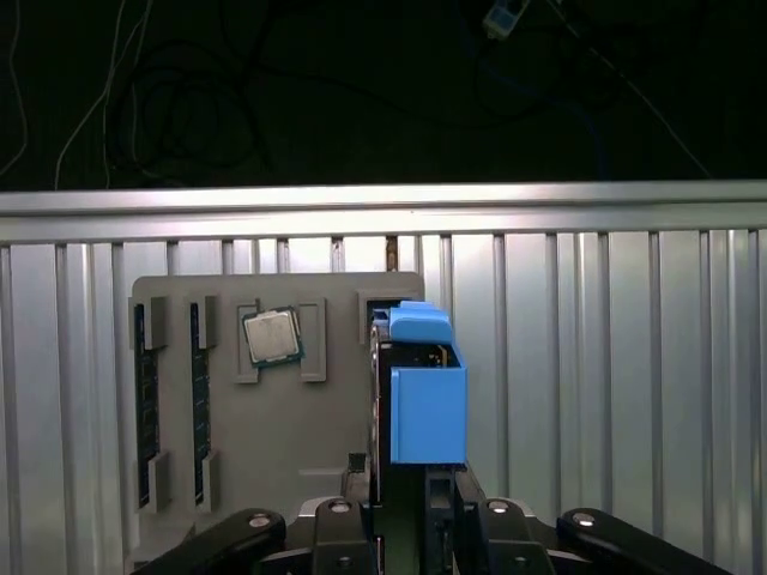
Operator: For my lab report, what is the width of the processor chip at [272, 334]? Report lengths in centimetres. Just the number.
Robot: 3.6
